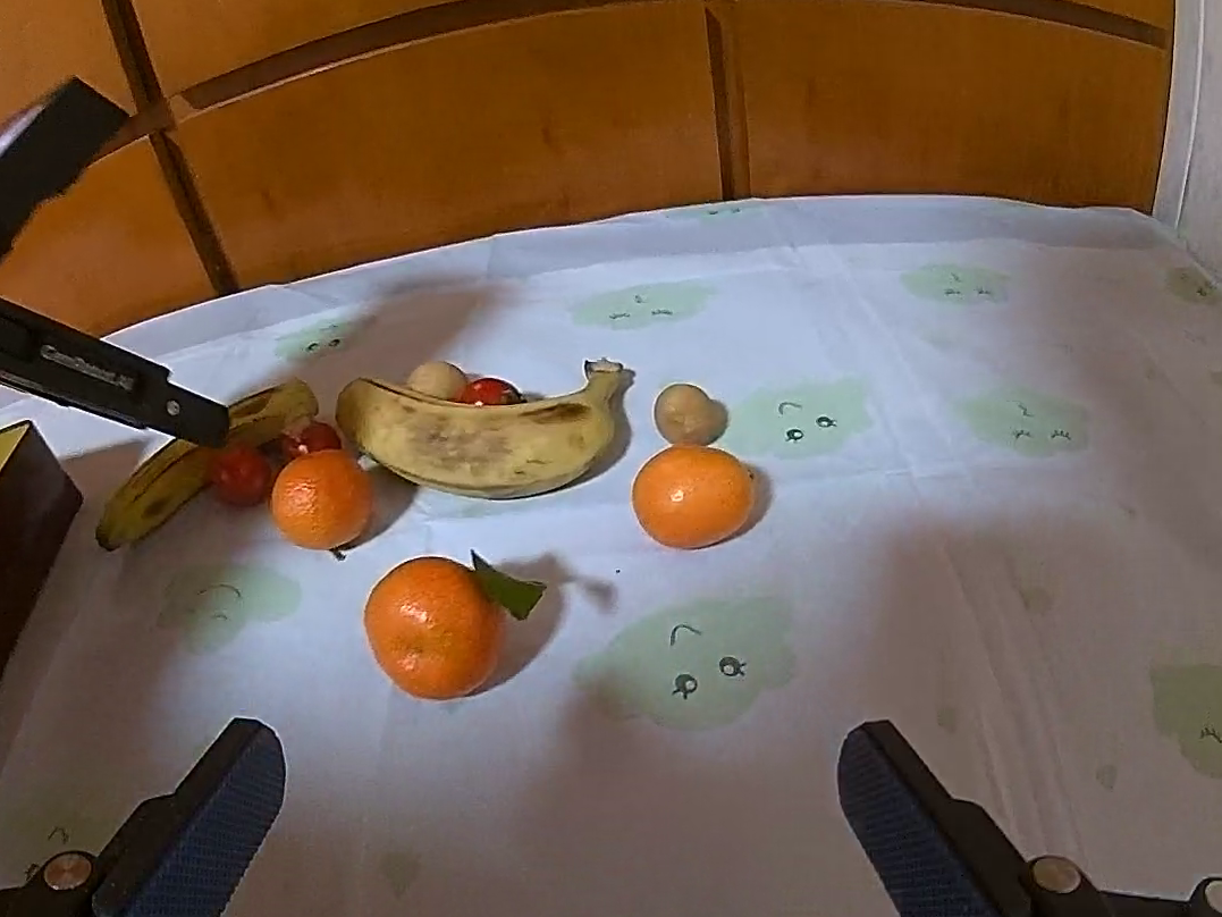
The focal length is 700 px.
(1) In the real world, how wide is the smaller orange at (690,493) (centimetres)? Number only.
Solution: 4.0
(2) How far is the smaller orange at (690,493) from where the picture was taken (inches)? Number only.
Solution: 8.6
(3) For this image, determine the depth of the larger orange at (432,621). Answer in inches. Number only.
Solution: 7.4
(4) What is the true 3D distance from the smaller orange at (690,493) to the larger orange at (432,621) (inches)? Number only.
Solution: 3.5
